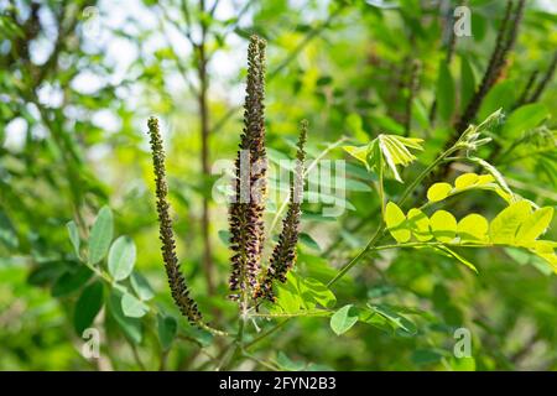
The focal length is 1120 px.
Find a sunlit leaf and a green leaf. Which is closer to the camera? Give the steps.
Sunlit leaf: at (100, 235), depth ≈ 69.1 cm
Green leaf: at (444, 92), depth ≈ 76.7 cm
Compare the depths: 69.1 < 76.7
Closer to the camera: sunlit leaf
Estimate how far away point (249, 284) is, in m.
0.562
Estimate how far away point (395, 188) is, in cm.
77.3
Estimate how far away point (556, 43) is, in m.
0.971
